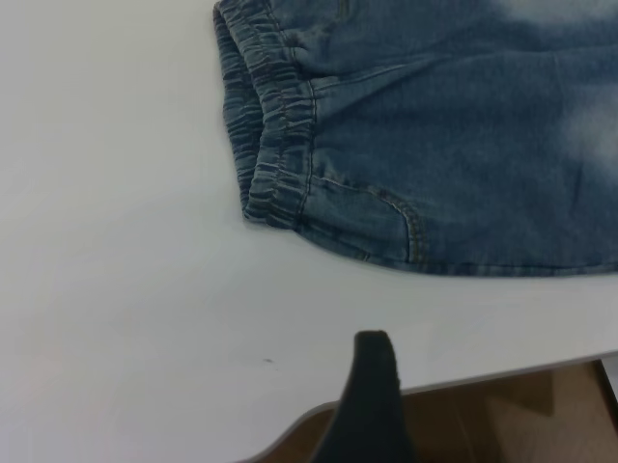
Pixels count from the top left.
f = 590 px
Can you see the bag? no
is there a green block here no
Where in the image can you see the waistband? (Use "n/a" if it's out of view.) <275, 145>
